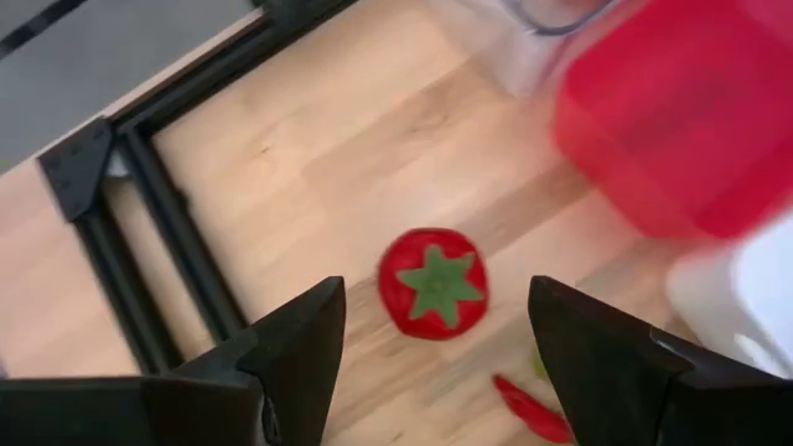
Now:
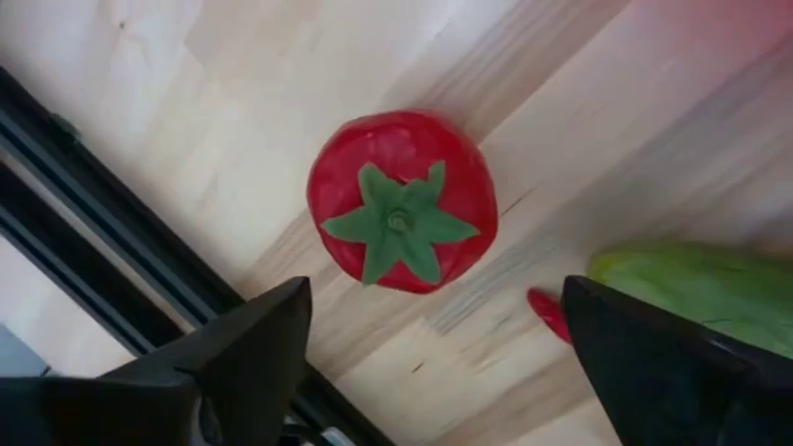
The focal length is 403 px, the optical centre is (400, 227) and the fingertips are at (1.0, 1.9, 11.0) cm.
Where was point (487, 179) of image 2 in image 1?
[486, 277]
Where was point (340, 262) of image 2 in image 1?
[391, 305]
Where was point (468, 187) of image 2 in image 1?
[478, 276]
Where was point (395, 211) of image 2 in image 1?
[438, 276]
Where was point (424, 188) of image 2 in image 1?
[461, 264]
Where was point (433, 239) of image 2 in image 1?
[457, 297]
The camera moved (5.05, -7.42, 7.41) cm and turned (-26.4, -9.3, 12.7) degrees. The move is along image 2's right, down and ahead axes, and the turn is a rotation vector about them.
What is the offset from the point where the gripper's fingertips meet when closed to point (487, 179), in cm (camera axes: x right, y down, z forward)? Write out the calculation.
Match in image 1: (486, 277)
Lens distortion: small
Without the rotation = (486, 277) rotated by (26.4, 9.3, -12.7) degrees = (554, 53)
Disparity in y = 53 − 179 = -126 px
Pixels from centre = 53 − 227 = -174 px
Depth = (focal length × move down − pixels from centre × move ahead) ÷ disparity = (403 × (-7.42) − (-174) × 7.41) ÷ (-126) = (-2990.26 − (-1289.34)) ÷ (-126) = -1700.92 ÷ (-126) = 13.5 cm
Right of the camera = (x − centre x) × depth ÷ focal length = (487 − 400) × 13.5 ÷ 403 = 2.9 cm
Down from the camera = (y − centre y) × depth ÷ focal length = (179 − 227) × 13.5 ÷ 403 = -1.6 cm
Offset = (right, down, depth) − fingertips = (2.9, -1.6, 13.5) − (1.0, 1.9, 11.0) = (1.9, -3.5, 2.5) cm
If I closed now, would that point be between the fingertips? no
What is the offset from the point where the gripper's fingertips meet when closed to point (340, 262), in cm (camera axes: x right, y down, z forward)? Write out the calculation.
Match in image 1: (391, 305)
Lens distortion: small
Without the rotation = (391, 305) rotated by (26.4, 9.3, -12.7) degrees = (455, 109)
Disparity in y = 109 − 262 = -153 px
Pixels from centre = 109 − 227 = -118 px
Depth = (focal length × move down − pixels from centre × move ahead) ÷ disparity = (403 × (-7.42) − (-118) × 7.41) ÷ (-153) = (-2990.26 − (-874.38)) ÷ (-153) = -2115.88 ÷ (-153) = 13.8 cm
Right of the camera = (x − centre x) × depth ÷ focal length = (340 − 400) × 13.8 ÷ 403 = -2.1 cm
Down from the camera = (y − centre y) × depth ÷ focal length = (262 − 227) × 13.8 ÷ 403 = 1.2 cm
Offset = (right, down, depth) − fingertips = (-2.1, 1.2, 13.8) − (1.0, 1.9, 11.0) = (-3.1, -0.7, 2.8) cm
If I closed now, would that point be between the fingertips? no
